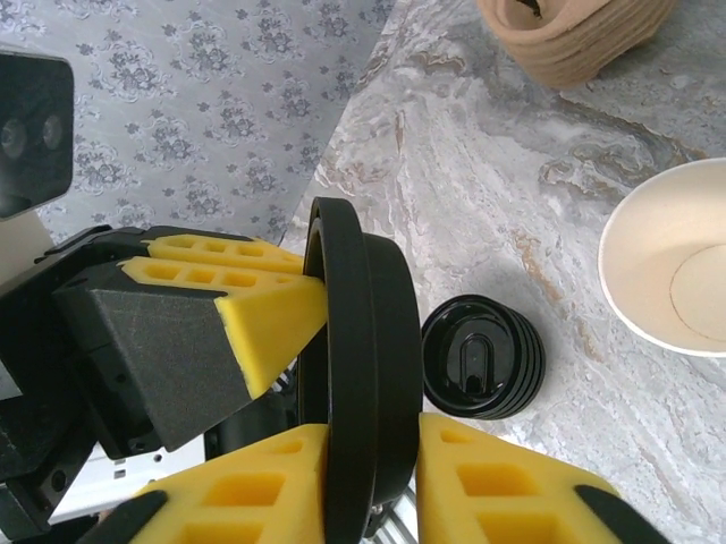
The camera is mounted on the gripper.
The surface at <487, 48> sits 43.5 cm from the camera.
Of the surface at <352, 358> and the surface at <196, 380>, the one farther from the camera is the surface at <196, 380>.
From the viewpoint of this photo, the surface at <413, 75> is 49.9 cm away.
The estimated depth of the surface at <355, 144> from the camera is 54.7 cm.
Looking through the camera, the surface at <216, 489> is about 6.7 cm away.
Along the camera's viewing axis, the surface at <7, 389> is 11.1 cm out.
The vector from the surface at <7, 389> to the surface at <487, 48> has a length of 46.2 cm.
